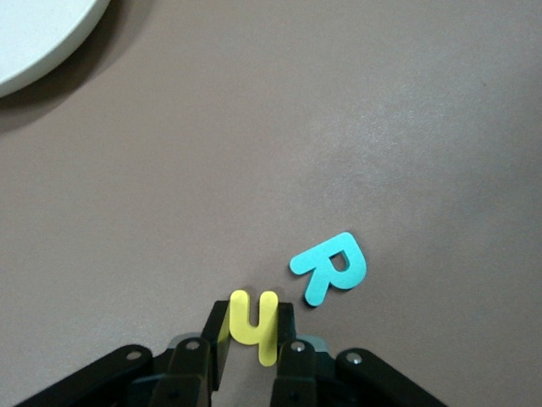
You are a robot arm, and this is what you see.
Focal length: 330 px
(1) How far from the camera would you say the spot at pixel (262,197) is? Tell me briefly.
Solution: It's about 17.3 cm away.
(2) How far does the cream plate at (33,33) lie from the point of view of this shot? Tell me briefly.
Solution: Roughly 19.5 cm from the viewpoint.
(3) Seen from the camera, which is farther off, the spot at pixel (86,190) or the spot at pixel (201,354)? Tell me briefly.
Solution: The spot at pixel (86,190), by depth.
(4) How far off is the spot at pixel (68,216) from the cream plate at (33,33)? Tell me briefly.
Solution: Close to 11.5 cm.
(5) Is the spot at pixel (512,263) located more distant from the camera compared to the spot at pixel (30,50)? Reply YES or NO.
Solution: NO.
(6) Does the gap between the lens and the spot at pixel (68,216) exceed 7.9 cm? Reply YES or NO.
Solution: YES.
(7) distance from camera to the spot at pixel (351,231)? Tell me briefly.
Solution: Estimated at 16.7 cm.
